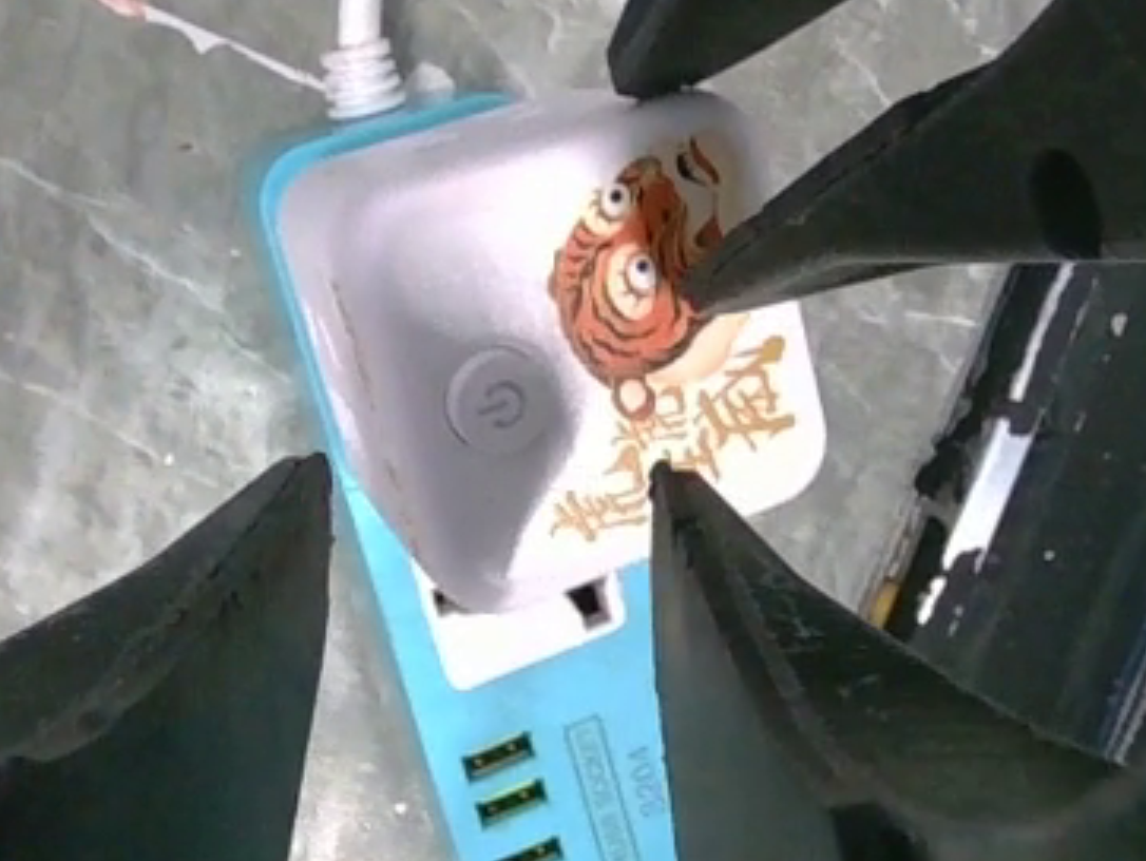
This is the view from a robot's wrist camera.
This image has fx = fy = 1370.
the power button seen at column 495, row 394 vs the teal power strip seen at column 533, row 739 nearer: The power button.
the white cube socket seen at column 495, row 242 depth from viewpoint: 0.162m.
the power button seen at column 495, row 394 real width: 0.012m.
